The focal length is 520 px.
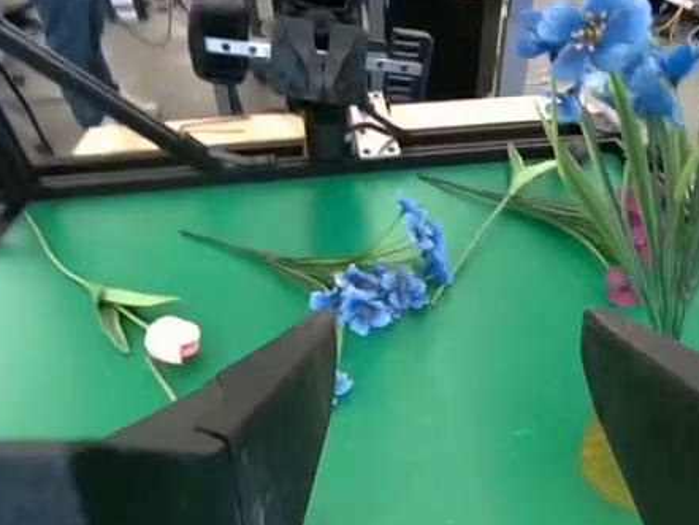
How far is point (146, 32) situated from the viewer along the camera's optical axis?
186.1 centimetres

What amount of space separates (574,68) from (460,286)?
1.014 feet

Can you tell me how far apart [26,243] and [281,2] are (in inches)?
14.74

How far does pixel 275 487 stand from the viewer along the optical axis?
0.075m

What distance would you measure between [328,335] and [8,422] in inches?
15.91

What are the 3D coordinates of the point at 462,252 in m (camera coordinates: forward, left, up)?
(0.502, -0.112, 0.010)

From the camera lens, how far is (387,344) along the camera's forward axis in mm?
424

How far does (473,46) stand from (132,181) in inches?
80.55

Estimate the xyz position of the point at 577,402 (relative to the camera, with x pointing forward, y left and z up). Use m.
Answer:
(0.367, -0.169, -0.104)

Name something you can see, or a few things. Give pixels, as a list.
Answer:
- yellow vase (604, 454)

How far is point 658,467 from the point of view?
7.5 cm

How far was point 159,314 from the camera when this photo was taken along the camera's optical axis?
1.550 feet

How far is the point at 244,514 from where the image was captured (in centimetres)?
6.5

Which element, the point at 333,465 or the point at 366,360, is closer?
the point at 333,465

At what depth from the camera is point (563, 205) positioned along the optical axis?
0.518 meters

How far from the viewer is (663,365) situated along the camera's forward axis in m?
0.072

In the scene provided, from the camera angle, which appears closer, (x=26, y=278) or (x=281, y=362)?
(x=281, y=362)

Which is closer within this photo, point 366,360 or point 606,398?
point 606,398
